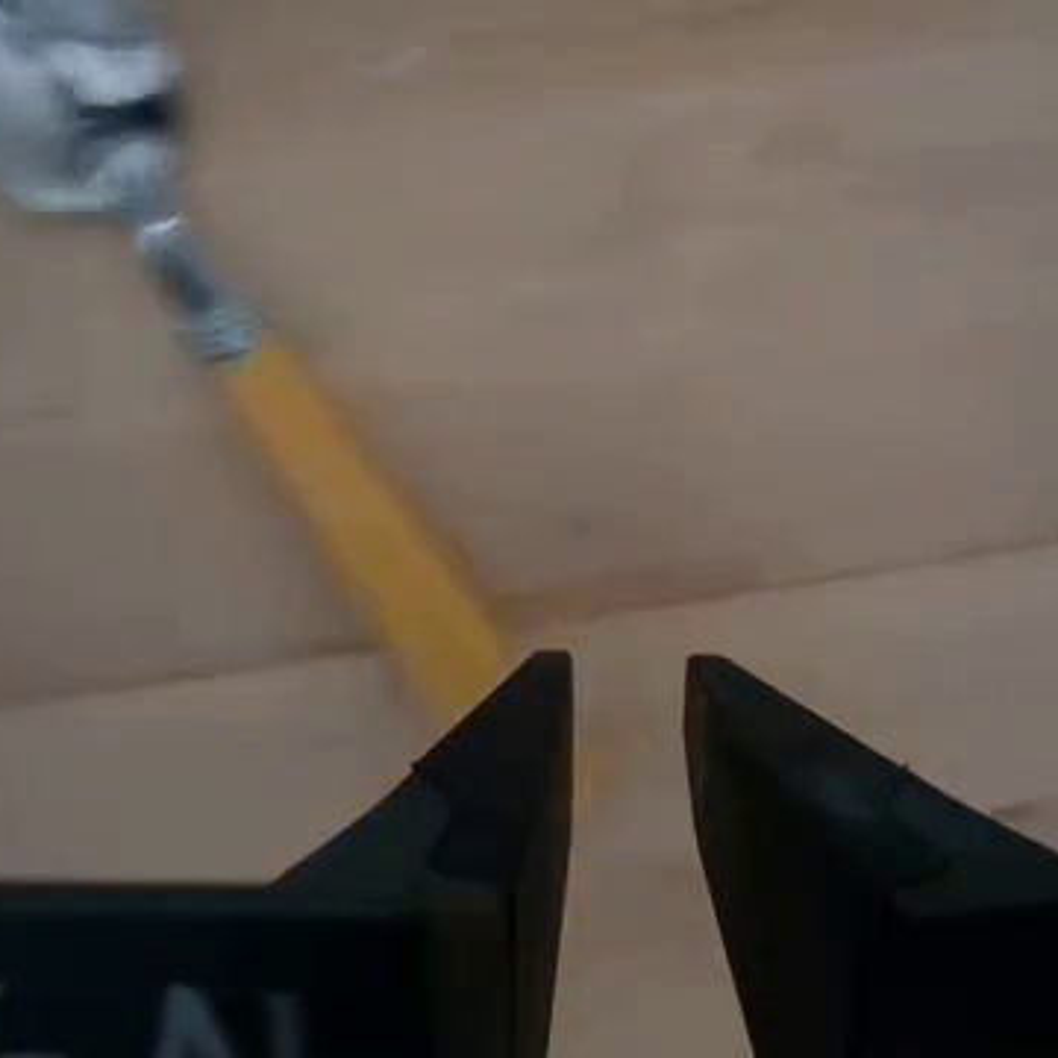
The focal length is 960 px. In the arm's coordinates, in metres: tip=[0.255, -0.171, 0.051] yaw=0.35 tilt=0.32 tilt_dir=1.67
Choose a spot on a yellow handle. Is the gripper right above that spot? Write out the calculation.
Yellow handle: pixel (442, 636)
Where the gripper would land: (579, 631)
Error right in the picture ≈ -0.025 m
Error up in the picture ≈ -0.001 m
Picture right, in the arm's axes = (cos(yaw), sin(yaw)) = (cos(0.35), sin(0.35)) = (0.939, 0.343)
Picture up, in the arm's axes = (-sin(yaw), cos(yaw)) = (-0.343, 0.939)
Move = error right × picture right + error up × picture up = -0.025 × (0.939, 0.343) + (-0.001) × (-0.343, 0.939) = (-0.023, -0.010) m
Target = tip + move = (0.255, -0.171) + (-0.023, -0.010) = (0.232, -0.181) m
Length of the move = √((-0.023)² + (-0.010)²) = 0.025 m
Lined up (within 0.02 m)? 0.025 ≥ 0.02, so no
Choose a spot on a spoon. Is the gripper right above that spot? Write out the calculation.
Spoon: pixel (324, 483)
Where the gripper would land: (579, 631)
Error right in the picture ≈ -0.045 m
Error up in the picture ≈ 0.027 m
Picture right, in the arm's axes = (cos(yaw), sin(yaw)) = (cos(0.35), sin(0.35)) = (0.939, 0.343)
Picture up, in the arm's axes = (-sin(yaw), cos(yaw)) = (-0.343, 0.939)
Move = error right × picture right + error up × picture up = -0.045 × (0.939, 0.343) + 0.027 × (-0.343, 0.939) = (-0.052, 0.010) m
Target = tip + move = (0.255, -0.171) + (-0.052, 0.010) = (0.203, -0.161) m
Length of the move = √((-0.052)² + 0.010²) = 0.053 m
Lined up (within 0.02 m)? 0.053 ≥ 0.02, so no
